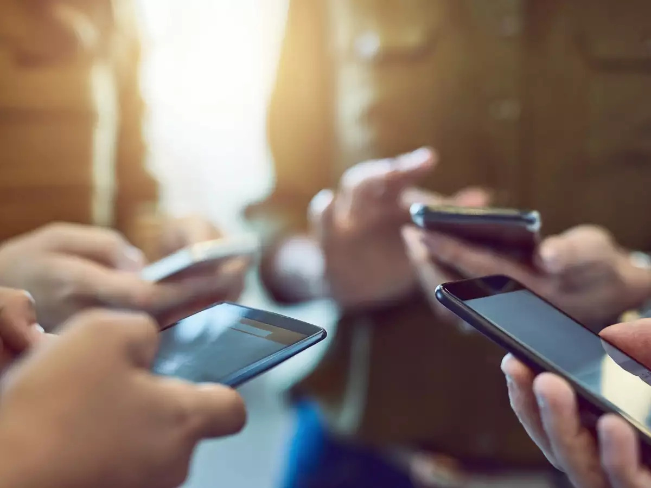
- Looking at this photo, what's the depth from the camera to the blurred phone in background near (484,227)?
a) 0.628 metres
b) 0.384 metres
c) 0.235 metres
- b) 0.384 metres
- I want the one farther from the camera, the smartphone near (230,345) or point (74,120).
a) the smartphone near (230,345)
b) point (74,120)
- b) point (74,120)
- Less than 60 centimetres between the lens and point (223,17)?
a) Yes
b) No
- a) Yes
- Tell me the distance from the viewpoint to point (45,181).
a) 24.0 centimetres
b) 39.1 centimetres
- b) 39.1 centimetres
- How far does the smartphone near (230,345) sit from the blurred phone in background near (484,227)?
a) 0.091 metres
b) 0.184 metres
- b) 0.184 metres
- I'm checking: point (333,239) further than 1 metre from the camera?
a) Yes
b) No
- b) No
